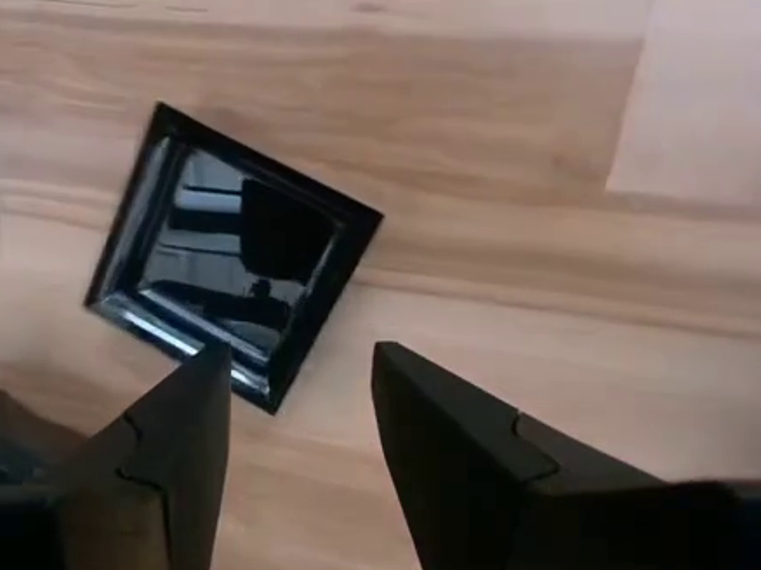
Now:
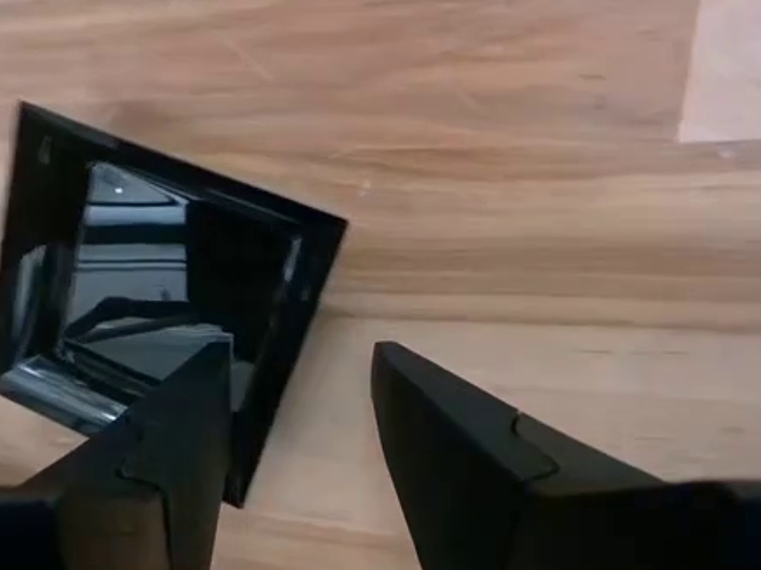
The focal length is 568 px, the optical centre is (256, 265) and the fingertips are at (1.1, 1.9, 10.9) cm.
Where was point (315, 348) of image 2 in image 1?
[340, 305]
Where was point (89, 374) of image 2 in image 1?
[161, 309]
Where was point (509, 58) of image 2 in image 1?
[500, 118]
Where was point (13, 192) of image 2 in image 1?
[137, 166]
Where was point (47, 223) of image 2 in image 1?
[153, 192]
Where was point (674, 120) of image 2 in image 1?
[605, 175]
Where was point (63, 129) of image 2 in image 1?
[180, 123]
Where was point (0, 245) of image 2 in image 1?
[119, 205]
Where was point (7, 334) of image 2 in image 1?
[102, 268]
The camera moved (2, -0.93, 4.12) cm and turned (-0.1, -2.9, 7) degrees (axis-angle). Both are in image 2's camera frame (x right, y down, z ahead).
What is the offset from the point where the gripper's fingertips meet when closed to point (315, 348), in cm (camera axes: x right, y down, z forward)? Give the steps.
In image 1: (340, 305)
Lens distortion: small
Corrected for the turn = (340, 305) rotated by (0.1, 2.9, -7) degrees = (374, 292)
Shift in x = 374 - 315 = 59 px
Pixels from centre = 374 - 256 = 118 px
Depth = (focal length * move right - pixels from centre * move ahead) / shift = (568 * 2 - 118 * 4.12) / 59 = (1136 - 486.16) / 59 = 649.84 / 59 = 11.0 cm
Right of the camera = (x - centre x) * depth / focal length = (315 - 256) * 11.0 / 568 = 1.1 cm
Down from the camera = (y - centre y) * depth / focal length = (348 - 265) * 11.0 / 568 = 1.6 cm
From the fingertips = (right, down, depth) - fingertips = (1.1, 1.6, 11.0) - (1.1, 1.9, 10.9) = (0.0, -0.3, 0.1) cm
Between the fingers? yes
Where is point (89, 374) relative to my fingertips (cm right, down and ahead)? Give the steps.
In image 1: (161, 309)
Lens distortion: small
Corrected for the turn = (161, 309) rotated by (0.1, 2.9, -7) degrees = (196, 317)
Shift in x = 196 - 89 = 107 px
Pixels from centre = 196 - 256 = -60 px
Depth = (focal length * move right - pixels from centre * move ahead) / shift = (568 * 2 - (-60) * 4.12) / 107 = (1136 - (-247.2)) / 107 = 1383.2 / 107 = 12.9 cm
Right of the camera = (x - centre x) * depth / focal length = (89 - 256) * 12.9 / 568 = -3.8 cm
Down from the camera = (y - centre y) * depth / focal length = (374 - 265) * 12.9 / 568 = 2.5 cm
From the fingertips = (right, down, depth) - fingertips = (-3.8, 2.5, 12.9) - (1.1, 1.9, 10.9) = (-4.9, 0.6, 2.0) cm
Between the fingers? no
